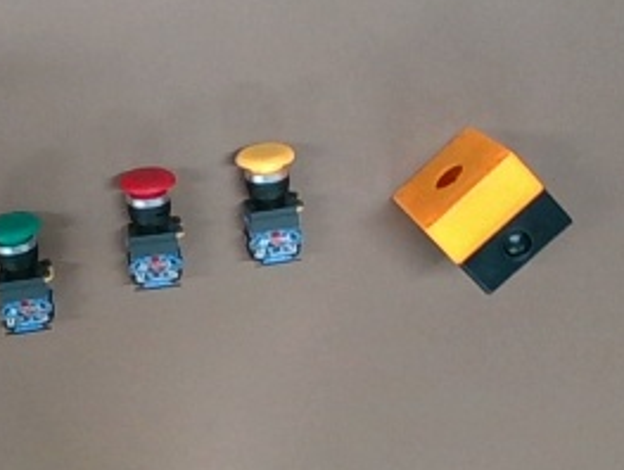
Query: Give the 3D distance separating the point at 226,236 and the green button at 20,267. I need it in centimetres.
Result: 14.4
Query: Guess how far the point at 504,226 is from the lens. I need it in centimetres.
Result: 59.4
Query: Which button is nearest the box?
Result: the yellow one
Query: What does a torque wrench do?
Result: It tightens a bolt or nut to a set torque.
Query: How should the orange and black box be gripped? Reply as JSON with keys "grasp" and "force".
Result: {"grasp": "across two opposite sides", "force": "gentle but firm"}
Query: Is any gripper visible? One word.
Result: No
